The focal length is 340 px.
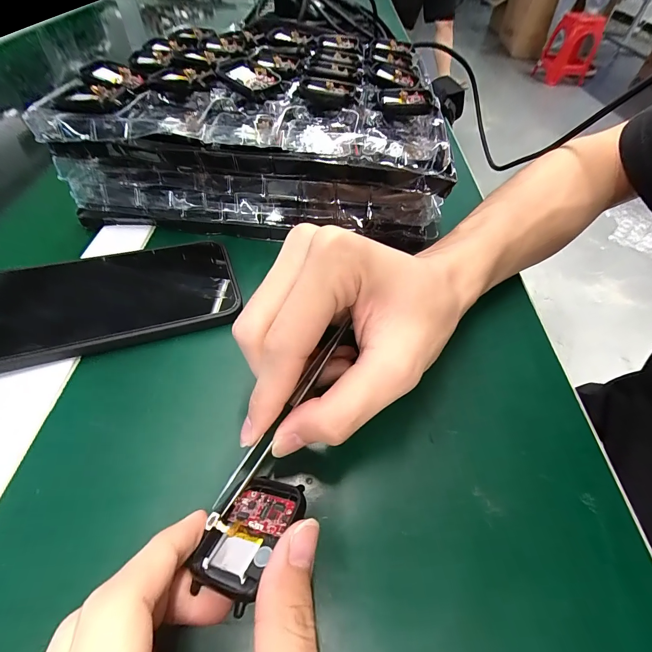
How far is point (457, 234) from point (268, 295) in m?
0.142

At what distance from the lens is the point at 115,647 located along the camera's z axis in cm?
8.7

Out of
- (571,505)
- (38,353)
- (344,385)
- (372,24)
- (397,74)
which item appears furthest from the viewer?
(372,24)

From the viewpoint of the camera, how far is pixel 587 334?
48.05 inches

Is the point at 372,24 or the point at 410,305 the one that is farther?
the point at 372,24

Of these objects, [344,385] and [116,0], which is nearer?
[344,385]

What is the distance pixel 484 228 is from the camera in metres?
0.222

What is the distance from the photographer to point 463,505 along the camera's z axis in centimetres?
16.3

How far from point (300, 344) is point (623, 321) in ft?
4.968

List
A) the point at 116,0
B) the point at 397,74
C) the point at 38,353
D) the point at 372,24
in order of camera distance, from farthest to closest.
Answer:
the point at 116,0
the point at 372,24
the point at 397,74
the point at 38,353

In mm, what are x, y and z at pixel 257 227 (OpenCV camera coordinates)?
(-54, -79, 268)

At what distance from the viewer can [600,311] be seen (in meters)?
1.257

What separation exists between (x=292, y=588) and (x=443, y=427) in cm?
11.0

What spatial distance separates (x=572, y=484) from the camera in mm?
172

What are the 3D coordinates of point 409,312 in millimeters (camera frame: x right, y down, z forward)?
(37, -6, 151)

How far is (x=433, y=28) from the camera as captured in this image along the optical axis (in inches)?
70.28

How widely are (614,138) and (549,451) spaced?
0.279m

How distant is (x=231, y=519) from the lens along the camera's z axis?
145 millimetres

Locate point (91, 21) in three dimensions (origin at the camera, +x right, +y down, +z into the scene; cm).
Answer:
(-68.5, -88.9, 98.4)

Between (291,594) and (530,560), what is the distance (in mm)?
113

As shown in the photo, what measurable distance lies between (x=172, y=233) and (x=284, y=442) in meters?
0.213

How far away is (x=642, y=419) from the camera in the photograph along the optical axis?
0.317 m
